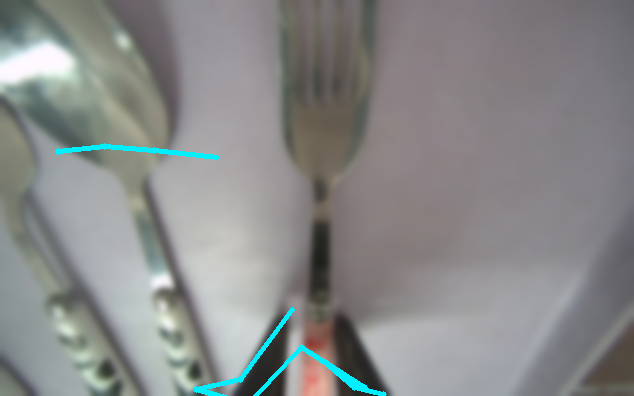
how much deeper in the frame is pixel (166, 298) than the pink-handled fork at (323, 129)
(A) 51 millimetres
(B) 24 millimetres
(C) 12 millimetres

B

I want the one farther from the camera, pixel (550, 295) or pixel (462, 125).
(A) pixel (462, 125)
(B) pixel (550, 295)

B

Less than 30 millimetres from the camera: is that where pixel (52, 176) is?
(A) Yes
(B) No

B

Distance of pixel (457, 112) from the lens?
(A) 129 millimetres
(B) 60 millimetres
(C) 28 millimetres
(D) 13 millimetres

B

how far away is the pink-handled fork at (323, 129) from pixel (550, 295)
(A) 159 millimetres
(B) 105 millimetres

B

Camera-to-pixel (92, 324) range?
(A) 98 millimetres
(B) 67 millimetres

A

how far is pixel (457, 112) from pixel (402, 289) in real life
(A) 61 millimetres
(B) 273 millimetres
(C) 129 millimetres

A

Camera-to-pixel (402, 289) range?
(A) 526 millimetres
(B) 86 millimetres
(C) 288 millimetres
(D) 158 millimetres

B

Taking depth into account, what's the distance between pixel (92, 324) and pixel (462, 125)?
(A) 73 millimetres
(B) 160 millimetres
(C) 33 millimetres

B

